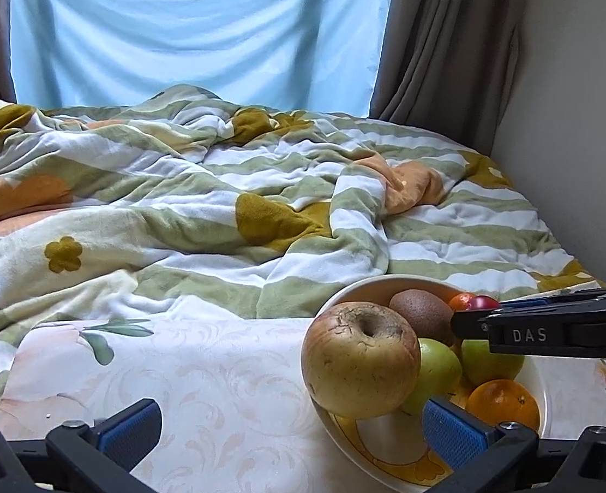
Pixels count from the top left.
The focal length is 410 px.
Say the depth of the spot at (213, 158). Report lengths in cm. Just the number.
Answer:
93.0
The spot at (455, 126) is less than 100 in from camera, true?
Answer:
Yes
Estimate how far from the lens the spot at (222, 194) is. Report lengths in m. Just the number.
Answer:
0.695
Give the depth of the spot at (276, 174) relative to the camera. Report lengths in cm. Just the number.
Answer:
88.0
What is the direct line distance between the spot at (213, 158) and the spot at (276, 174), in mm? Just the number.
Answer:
168
